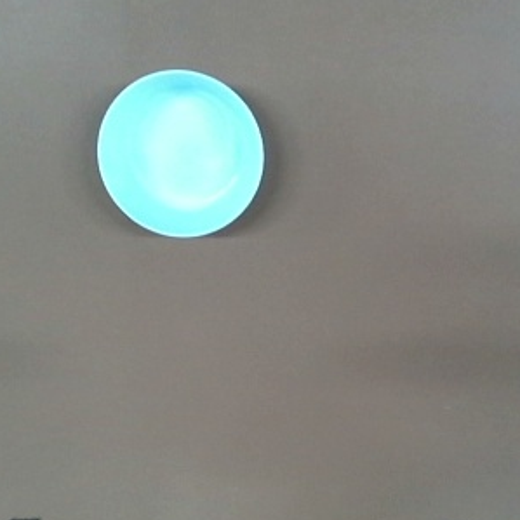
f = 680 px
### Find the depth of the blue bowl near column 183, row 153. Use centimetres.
52

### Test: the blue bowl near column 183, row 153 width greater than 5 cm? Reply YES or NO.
YES

